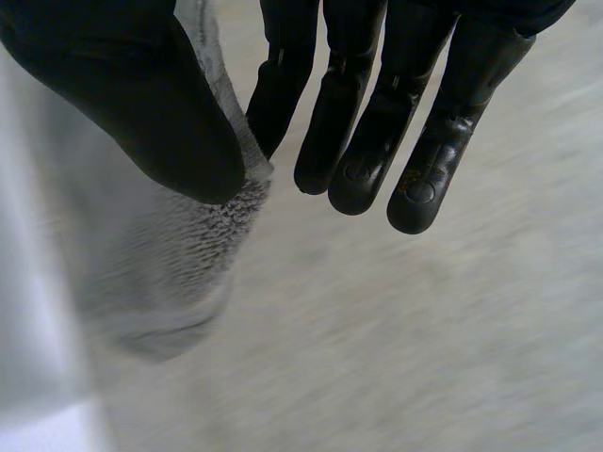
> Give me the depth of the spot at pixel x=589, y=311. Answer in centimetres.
roughly 59.0 cm
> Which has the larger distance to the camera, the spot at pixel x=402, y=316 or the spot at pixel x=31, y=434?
the spot at pixel x=402, y=316
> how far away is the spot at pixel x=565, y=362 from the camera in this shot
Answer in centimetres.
roughly 57.6 cm
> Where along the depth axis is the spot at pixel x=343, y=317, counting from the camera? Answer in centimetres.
roughly 57.8 cm
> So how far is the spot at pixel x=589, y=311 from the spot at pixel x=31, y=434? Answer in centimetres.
roughly 79.0 cm
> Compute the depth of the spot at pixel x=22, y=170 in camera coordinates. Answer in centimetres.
roughly 57.6 cm
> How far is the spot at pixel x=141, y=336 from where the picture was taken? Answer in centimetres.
roughly 56.6 cm
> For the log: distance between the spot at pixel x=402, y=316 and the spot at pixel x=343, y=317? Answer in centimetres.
roughly 9.3 cm
